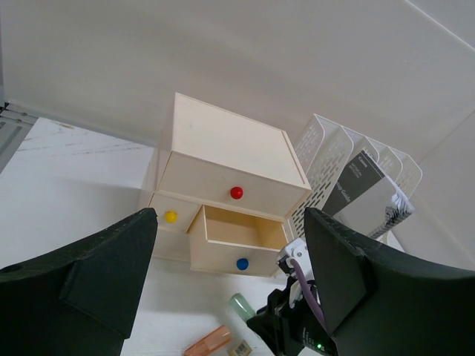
**For the drawer at (185,211), what's the left/right correction for the gripper (centimeters)? No need to be exact. Positive means right.**
-8

**Sideways distance, fingertips to the yellow knob at (171,215) (centimeters)? No need to be exact. Count right as positive.**
-10

**Relative to the hand, does the blue knob at (243,263) fall on the left or right?**
right

**How far forward is the blue knob at (243,263), measured from the fingertips along where the gripper points (centimeters)? No need to be exact.**
10

